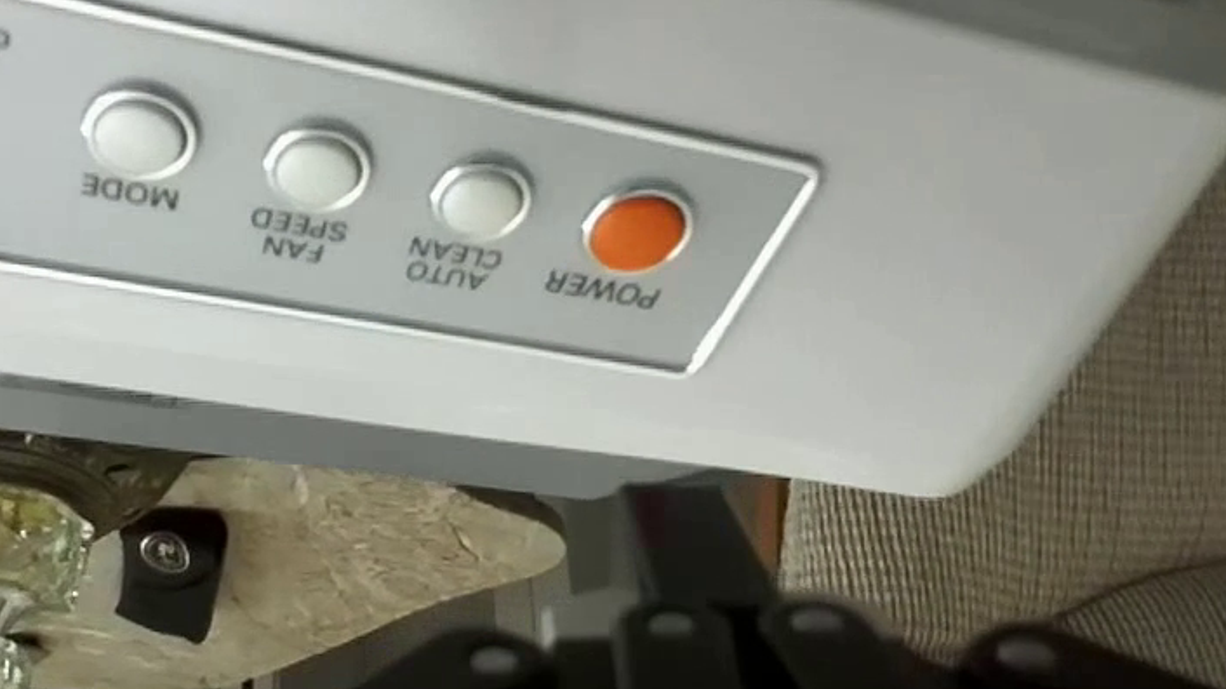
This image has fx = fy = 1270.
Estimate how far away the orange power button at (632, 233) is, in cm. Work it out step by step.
True size ≈ 1.7 cm
Edge pixels: (585, 233), (687, 233)
Size in pixels = 687 − 585 = 102 px
Distance = focal length × true size / size in pixels = 1270 × 1.7 / 102 = 21.2 cm
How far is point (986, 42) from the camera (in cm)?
18.5
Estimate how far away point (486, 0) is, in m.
0.17
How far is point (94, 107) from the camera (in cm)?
17.4
